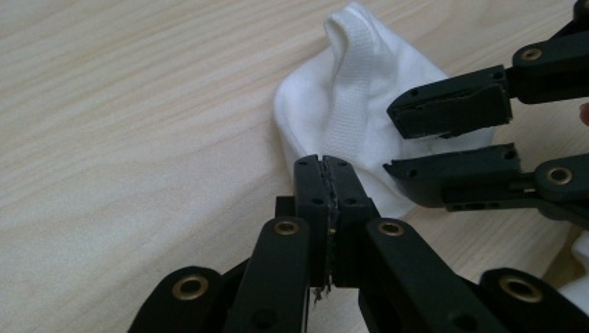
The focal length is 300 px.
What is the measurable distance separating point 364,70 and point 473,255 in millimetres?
90

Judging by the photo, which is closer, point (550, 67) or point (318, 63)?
point (550, 67)

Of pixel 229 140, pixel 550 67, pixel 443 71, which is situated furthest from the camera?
pixel 443 71

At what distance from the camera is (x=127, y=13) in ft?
0.499

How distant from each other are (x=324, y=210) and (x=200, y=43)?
124 mm

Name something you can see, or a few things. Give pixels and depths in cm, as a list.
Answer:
- crumpled white sock (347, 111): 11.8 cm

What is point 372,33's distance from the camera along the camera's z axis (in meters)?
0.113

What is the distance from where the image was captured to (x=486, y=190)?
0.091 meters

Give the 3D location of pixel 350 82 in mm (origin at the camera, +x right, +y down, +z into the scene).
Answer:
(23, -34, 123)

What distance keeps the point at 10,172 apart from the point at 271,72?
11.4 centimetres

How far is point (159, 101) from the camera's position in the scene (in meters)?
0.134

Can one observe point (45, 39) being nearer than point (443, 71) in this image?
Yes

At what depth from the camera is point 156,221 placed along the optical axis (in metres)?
0.114

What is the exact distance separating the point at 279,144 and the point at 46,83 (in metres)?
0.105

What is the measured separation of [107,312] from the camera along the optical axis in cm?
9.9

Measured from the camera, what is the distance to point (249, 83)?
0.478ft

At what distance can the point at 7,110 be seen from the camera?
12.2 cm

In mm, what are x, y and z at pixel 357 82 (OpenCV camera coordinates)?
(26, -34, 123)
